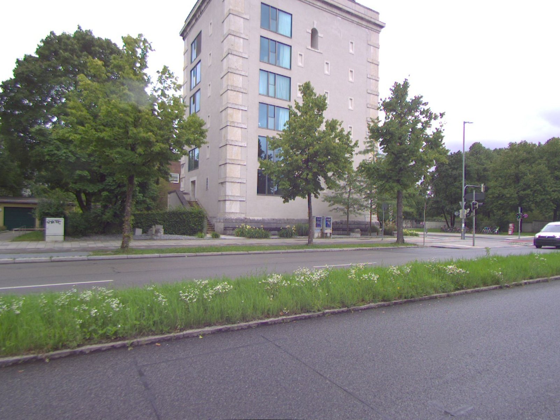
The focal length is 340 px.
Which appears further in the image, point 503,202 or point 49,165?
point 503,202

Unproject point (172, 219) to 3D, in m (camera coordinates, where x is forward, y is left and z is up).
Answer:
(24.00, 7.64, -0.63)

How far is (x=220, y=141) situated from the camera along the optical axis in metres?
29.1

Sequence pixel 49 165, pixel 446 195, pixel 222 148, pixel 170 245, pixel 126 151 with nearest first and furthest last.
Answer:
pixel 126 151
pixel 170 245
pixel 49 165
pixel 222 148
pixel 446 195

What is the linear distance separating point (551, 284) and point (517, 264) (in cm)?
88

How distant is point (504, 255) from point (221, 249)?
10.9 meters

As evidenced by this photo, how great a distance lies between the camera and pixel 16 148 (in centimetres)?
2690

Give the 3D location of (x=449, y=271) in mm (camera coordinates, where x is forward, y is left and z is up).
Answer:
(7270, -3500, -1228)

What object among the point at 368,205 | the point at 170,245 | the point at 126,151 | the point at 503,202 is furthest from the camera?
the point at 503,202

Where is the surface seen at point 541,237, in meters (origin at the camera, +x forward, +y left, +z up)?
(24.31, -17.78, -1.81)

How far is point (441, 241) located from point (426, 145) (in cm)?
691

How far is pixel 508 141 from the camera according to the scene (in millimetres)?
58696

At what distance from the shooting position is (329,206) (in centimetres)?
3436

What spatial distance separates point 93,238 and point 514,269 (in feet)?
59.9

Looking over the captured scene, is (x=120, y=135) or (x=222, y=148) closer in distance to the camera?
(x=120, y=135)

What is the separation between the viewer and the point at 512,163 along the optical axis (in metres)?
55.8

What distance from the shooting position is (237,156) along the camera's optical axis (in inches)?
1135

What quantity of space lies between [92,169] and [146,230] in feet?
17.5

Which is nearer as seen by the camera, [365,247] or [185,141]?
[185,141]

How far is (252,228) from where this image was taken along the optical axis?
24681 mm

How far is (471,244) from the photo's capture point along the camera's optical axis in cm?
2375

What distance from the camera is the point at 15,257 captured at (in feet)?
38.6

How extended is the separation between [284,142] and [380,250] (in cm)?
719
